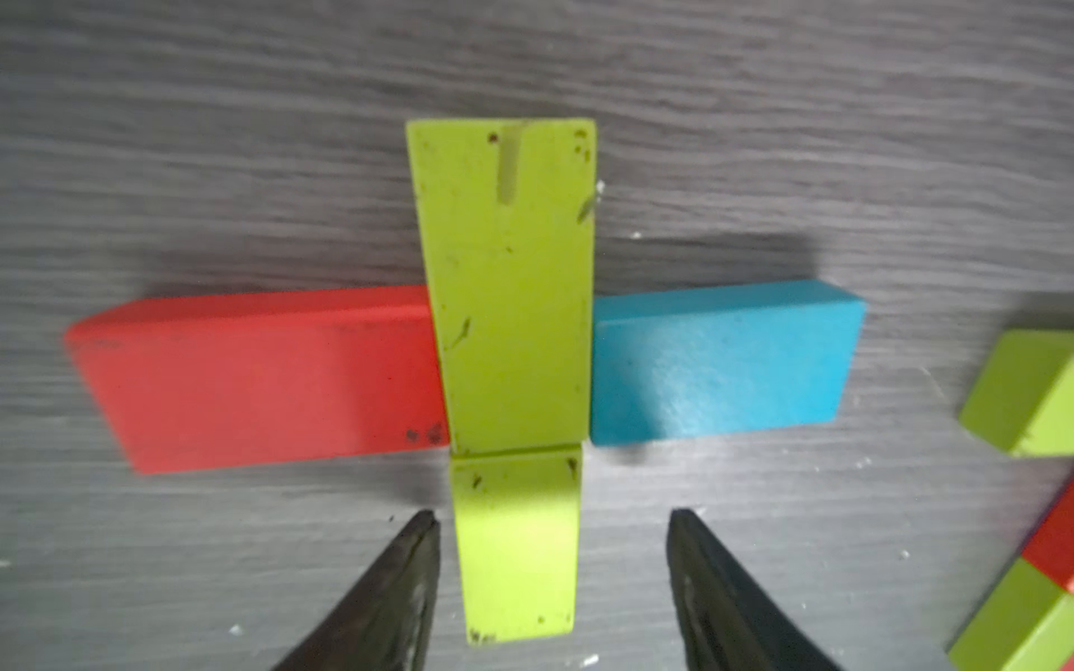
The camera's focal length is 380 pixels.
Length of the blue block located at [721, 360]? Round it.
6 cm

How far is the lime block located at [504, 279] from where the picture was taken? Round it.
7 cm

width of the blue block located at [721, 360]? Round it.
3 cm

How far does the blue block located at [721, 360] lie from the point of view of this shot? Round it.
8 cm

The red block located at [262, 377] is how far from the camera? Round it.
7 cm

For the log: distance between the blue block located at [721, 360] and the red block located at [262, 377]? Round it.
9 cm

